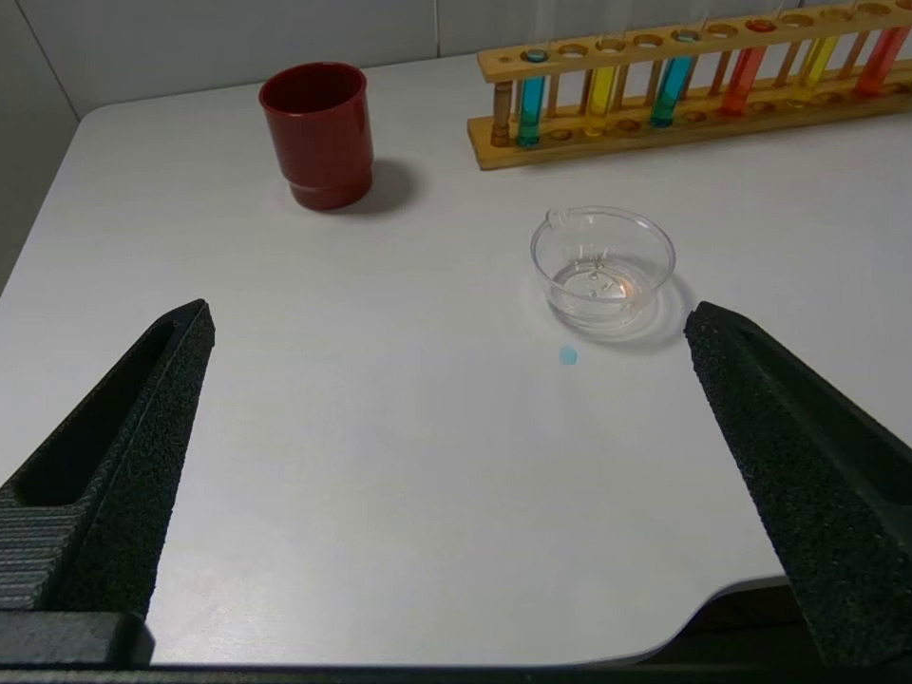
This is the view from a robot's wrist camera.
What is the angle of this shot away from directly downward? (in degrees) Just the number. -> 39
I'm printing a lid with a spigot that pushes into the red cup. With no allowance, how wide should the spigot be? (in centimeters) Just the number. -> 7.5
